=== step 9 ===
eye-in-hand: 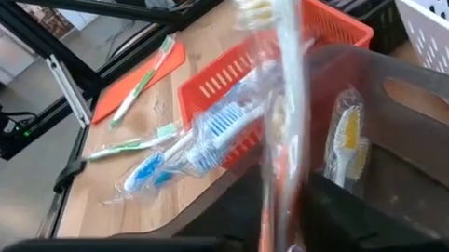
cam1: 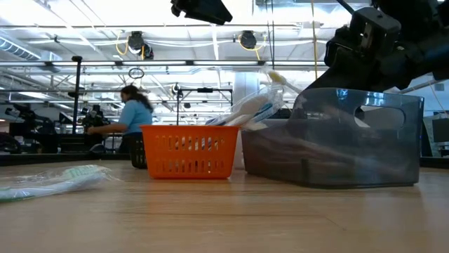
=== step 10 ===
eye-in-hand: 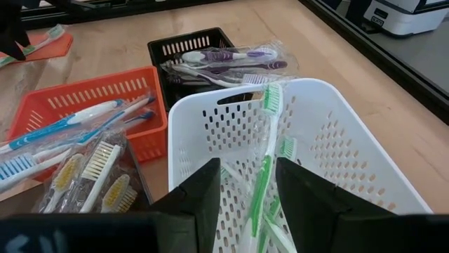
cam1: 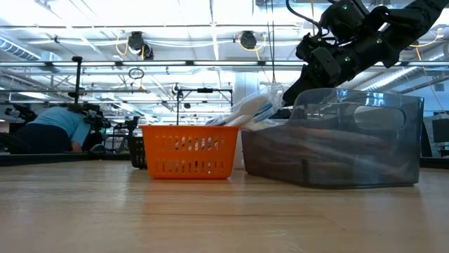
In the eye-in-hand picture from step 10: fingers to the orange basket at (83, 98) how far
259 millimetres
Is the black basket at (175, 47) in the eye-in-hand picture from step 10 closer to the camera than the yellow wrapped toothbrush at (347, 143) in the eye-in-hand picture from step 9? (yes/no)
no
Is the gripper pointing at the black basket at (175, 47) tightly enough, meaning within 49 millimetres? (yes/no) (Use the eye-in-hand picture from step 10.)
no
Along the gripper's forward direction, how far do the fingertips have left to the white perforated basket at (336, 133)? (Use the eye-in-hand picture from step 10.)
88 millimetres
